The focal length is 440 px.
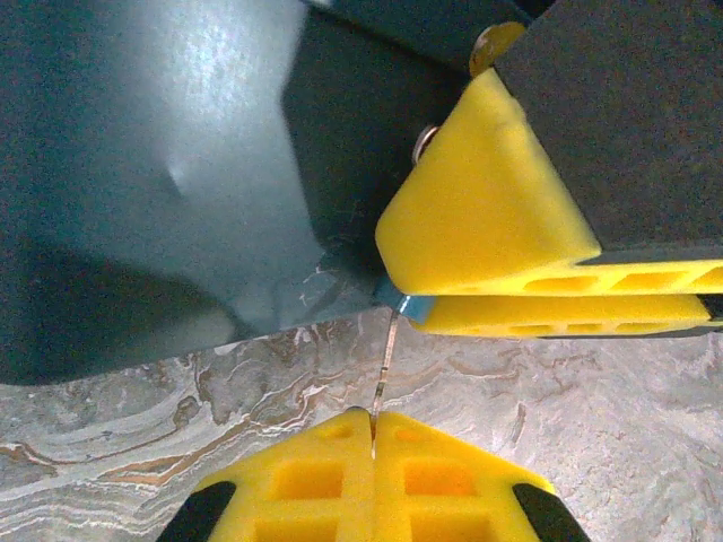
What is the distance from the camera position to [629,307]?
0.290 ft

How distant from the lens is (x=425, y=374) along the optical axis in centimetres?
20.3

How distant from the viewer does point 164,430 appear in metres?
0.132

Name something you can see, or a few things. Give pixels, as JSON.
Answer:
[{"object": "key", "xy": [389, 343]}]

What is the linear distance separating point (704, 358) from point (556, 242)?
0.452 m

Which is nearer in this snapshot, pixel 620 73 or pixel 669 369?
pixel 620 73

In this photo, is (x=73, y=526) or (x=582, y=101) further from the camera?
(x=73, y=526)

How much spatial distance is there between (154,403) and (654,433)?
30.5 centimetres

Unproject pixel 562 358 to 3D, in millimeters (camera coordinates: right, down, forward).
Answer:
(121, 54, 273)

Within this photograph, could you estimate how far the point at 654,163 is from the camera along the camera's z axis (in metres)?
0.060

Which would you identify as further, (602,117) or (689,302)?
(689,302)

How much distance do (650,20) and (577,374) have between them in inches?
9.96

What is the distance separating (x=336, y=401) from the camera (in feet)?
0.560

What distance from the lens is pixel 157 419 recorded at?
5.24 inches

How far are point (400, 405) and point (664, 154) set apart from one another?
0.149m

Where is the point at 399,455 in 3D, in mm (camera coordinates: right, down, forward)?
(5, 30, 72)

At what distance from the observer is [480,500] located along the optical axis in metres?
0.060

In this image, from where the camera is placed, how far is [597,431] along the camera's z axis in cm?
25.4
